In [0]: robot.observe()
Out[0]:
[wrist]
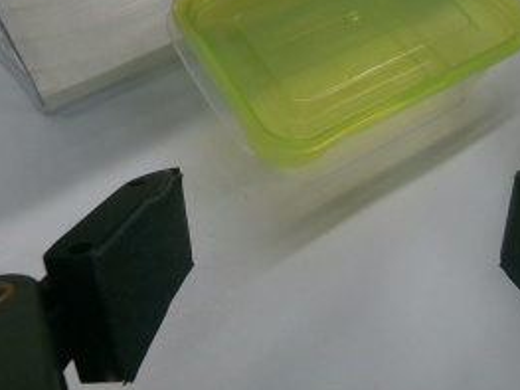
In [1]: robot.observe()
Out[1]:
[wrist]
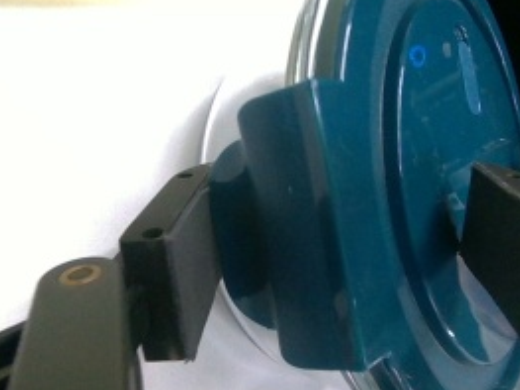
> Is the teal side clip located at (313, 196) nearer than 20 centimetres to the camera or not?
Yep
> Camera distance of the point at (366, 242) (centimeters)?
8.0 centimetres
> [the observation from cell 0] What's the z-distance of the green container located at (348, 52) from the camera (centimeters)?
19.8 centimetres
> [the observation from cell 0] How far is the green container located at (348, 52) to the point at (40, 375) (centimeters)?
18.0 centimetres
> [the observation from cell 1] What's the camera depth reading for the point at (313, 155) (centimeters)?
7.7 centimetres
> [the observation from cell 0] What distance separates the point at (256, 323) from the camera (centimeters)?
18.4 centimetres
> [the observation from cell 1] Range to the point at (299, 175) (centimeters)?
8.0 centimetres
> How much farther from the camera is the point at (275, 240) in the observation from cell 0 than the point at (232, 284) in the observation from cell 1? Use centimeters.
9.8 centimetres
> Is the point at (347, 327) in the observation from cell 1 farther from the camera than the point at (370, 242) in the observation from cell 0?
Nope
